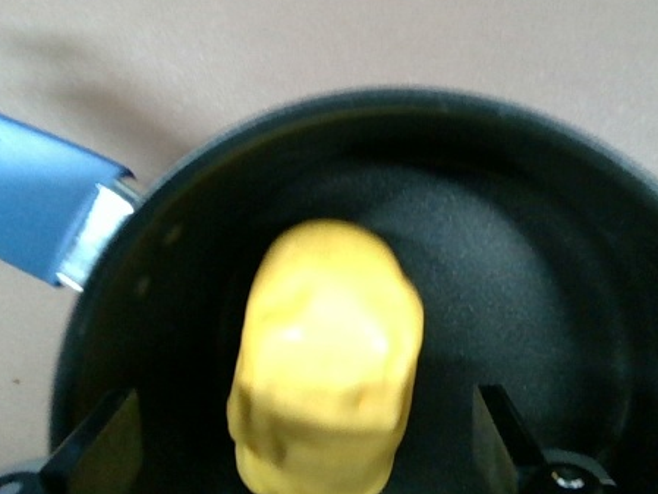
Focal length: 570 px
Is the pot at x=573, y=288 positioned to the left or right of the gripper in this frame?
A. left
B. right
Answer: B. right
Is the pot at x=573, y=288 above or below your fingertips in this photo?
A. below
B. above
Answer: B. above
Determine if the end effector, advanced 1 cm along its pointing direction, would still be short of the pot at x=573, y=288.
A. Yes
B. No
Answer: A. Yes
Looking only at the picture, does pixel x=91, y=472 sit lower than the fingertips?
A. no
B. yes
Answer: B. yes
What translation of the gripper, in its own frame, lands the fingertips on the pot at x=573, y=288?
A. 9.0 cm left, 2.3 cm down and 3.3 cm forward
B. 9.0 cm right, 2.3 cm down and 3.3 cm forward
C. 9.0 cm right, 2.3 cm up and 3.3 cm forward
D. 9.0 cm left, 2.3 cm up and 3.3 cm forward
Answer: C. 9.0 cm right, 2.3 cm up and 3.3 cm forward
